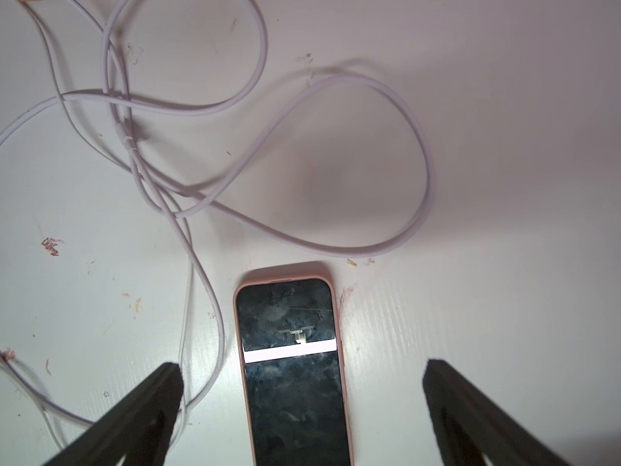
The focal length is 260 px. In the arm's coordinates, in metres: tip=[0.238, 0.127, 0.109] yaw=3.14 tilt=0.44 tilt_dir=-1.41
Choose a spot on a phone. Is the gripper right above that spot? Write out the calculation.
Phone: at (284, 309)
Where the gripper would land: (311, 301)
Offset right in the image ~ -0.019 m
Offset up in the image ~ -0.006 m
Image right, in the arm's axes = (cos(yaw), sin(yaw)) = (cos(3.14), sin(3.14)) = (-1.000, 0.002)
Image up, in the arm's axes = (-sin(yaw), cos(yaw)) = (-0.002, -1.000)
Move = offset right * image right + offset up * image up = -0.019 * (-1.000, 0.002) + (-0.006) * (-0.002, -1.000) = (0.019, 0.006) m
Goal = tip + move = (0.238, 0.127) + (0.019, 0.006) = (0.257, 0.133) m
Distance to move = sqrt(0.019**2 + 0.006**2) = 0.01992 m
Lined up (within 0.02 m)? 0.01992 < 0.02, so yes
